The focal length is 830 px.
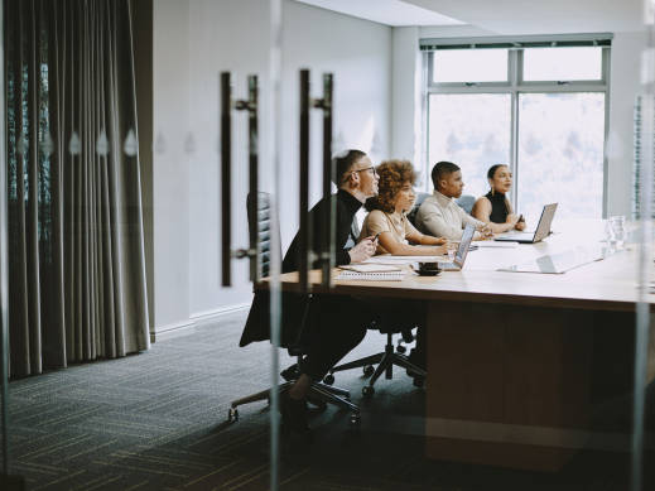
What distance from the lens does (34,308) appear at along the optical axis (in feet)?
13.0

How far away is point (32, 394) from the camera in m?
4.01

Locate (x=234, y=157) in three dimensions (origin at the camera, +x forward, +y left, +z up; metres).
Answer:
(3.31, 0.37, 0.35)

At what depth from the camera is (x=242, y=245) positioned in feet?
10.5

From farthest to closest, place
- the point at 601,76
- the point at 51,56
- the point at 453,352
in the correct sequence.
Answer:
the point at 51,56
the point at 453,352
the point at 601,76

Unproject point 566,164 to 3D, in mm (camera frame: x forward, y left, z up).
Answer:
(3146, -904, 306)

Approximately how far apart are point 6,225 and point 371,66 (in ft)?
5.79

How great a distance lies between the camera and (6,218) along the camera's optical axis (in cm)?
373

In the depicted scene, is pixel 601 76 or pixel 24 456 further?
pixel 24 456

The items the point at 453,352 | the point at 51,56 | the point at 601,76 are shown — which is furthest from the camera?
the point at 51,56

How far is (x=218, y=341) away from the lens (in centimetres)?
462

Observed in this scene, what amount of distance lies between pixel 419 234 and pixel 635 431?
7.24ft

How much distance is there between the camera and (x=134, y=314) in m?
5.03

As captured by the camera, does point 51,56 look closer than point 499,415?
No

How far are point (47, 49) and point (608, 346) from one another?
295 centimetres

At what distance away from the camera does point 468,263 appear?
429cm

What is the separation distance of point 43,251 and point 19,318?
34cm

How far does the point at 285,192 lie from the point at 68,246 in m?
1.67

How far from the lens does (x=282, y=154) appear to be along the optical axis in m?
3.04

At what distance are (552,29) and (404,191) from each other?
107cm

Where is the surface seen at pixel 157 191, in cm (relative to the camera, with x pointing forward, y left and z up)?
(447, 91, 29)

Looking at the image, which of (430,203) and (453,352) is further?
(430,203)

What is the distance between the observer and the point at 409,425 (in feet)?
12.3
